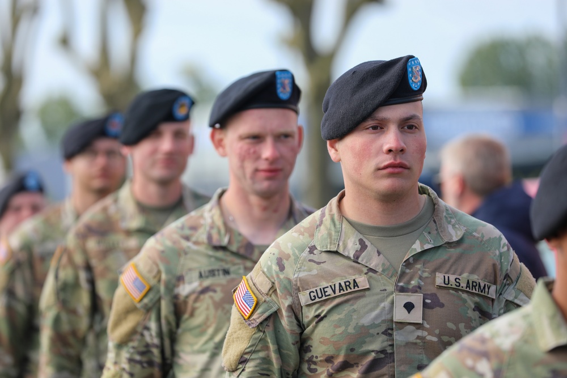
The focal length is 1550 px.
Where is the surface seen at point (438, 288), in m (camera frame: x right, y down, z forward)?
(0.54, 0.35, 5.46)

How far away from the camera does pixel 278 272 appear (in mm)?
5691

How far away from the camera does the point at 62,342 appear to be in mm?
9719

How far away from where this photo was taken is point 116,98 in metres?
29.6

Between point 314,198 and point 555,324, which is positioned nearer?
point 555,324

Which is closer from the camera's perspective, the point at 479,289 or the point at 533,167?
the point at 479,289

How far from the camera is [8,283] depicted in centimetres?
1140

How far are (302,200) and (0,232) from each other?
16738 mm

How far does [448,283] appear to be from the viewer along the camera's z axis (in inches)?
215

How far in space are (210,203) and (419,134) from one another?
9.26ft

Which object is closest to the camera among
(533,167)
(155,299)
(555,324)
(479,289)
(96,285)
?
(555,324)

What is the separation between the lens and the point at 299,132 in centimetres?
827

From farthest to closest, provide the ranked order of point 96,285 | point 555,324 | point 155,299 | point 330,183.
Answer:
point 330,183 → point 96,285 → point 155,299 → point 555,324

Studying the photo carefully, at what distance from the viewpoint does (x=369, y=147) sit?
548cm

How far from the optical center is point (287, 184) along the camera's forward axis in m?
8.03

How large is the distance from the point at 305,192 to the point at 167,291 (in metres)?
17.1

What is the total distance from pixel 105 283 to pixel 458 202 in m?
2.55

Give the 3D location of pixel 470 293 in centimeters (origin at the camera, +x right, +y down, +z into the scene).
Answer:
(66, 37, 546)

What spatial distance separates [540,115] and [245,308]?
155 ft

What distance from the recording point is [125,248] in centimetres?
998

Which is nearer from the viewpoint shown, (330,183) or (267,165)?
(267,165)

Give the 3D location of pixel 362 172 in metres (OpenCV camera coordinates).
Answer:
(0.28, -0.06, 5.53)

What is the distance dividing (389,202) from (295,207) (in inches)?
104
